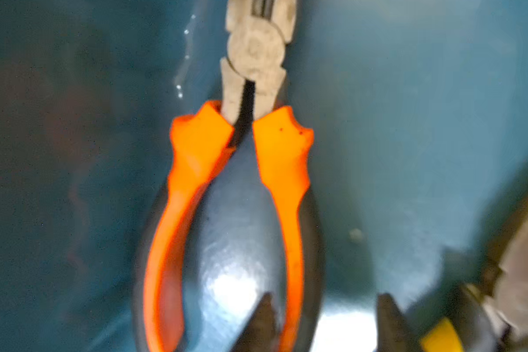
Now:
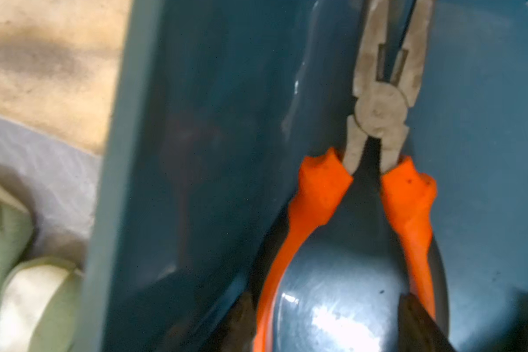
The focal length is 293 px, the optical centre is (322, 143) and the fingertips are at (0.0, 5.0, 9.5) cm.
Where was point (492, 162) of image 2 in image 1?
[412, 113]
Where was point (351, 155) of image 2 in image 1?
[229, 103]
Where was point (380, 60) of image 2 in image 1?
out of view
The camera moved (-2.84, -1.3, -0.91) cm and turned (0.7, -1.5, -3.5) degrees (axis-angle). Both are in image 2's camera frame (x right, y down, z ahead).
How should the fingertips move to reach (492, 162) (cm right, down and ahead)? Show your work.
Match in image 1: (412, 113)
Lens distortion: small
Corrected for the turn = (412, 113) rotated by (-0.7, 1.5, 3.5) degrees = (422, 122)
Parallax in x = 422 − 492 = -70 px
Pixels from centre = 422 − 322 = 100 px
Depth = (focal length × move right − pixels from centre × move ahead) ÷ parallax = (293 × (-2.84) − 100 × (-0.91)) ÷ (-70) = (-832.12 − (-91)) ÷ (-70) = -741.12 ÷ (-70) = 10.6 cm
Right of the camera = (x − centre x) × depth ÷ focal length = (492 − 322) × 10.6 ÷ 293 = 6.2 cm
Down from the camera = (y − centre y) × depth ÷ focal length = (162 − 143) × 10.6 ÷ 293 = 0.7 cm
Offset = (right, down, depth) − fingertips = (6.2, 0.7, 10.6) − (0.0, 5.0, 9.5) = (6.2, -4.3, 1.1) cm
Between the fingers? no
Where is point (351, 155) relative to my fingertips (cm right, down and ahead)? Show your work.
Match in image 1: (229, 103)
Lens distortion: small
Corrected for the turn = (229, 103) rotated by (-0.7, 1.5, 3.5) degrees = (240, 102)
Parallax in x = 240 − 351 = -111 px
Pixels from centre = 240 − 322 = -82 px
Depth = (focal length × move right − pixels from centre × move ahead) ÷ parallax = (293 × (-2.84) − (-82) × (-0.91)) ÷ (-111) = (-832.12 − 74.62) ÷ (-111) = -906.74 ÷ (-111) = 8.2 cm
Right of the camera = (x − centre x) × depth ÷ focal length = (351 − 322) × 8.2 ÷ 293 = 0.8 cm
Down from the camera = (y − centre y) × depth ÷ focal length = (155 − 143) × 8.2 ÷ 293 = 0.3 cm
Offset = (right, down, depth) − fingertips = (0.8, 0.3, 8.2) − (0.0, 5.0, 9.5) = (0.8, -4.7, -1.3) cm
Between the fingers? no
